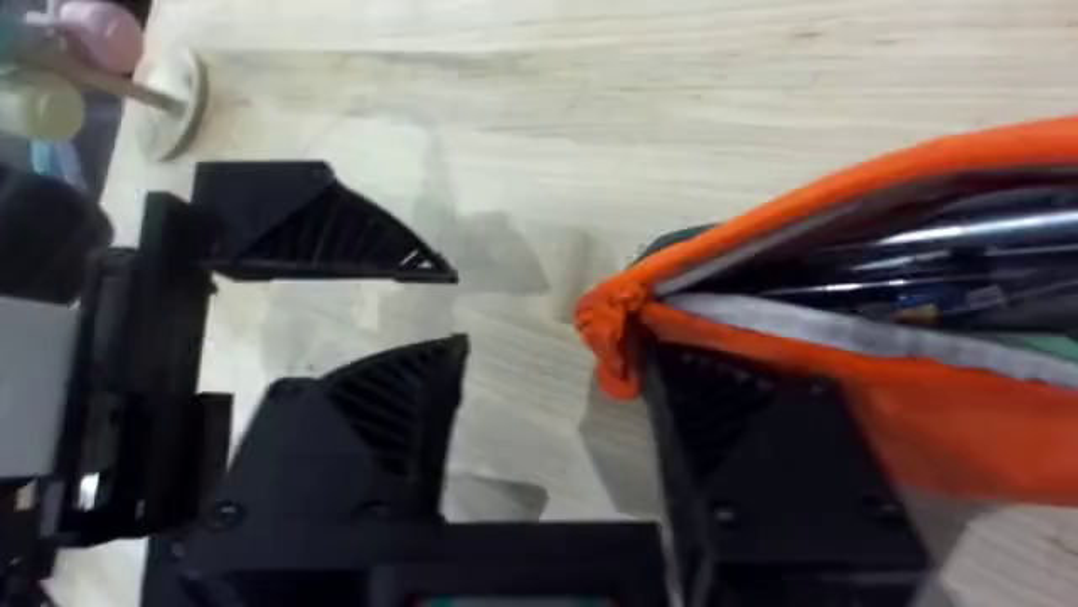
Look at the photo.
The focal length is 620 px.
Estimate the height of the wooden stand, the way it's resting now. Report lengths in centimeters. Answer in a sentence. It stands 2.2 cm high.
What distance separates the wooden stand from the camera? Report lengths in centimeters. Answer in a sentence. It's roughly 55.2 cm from the lens.
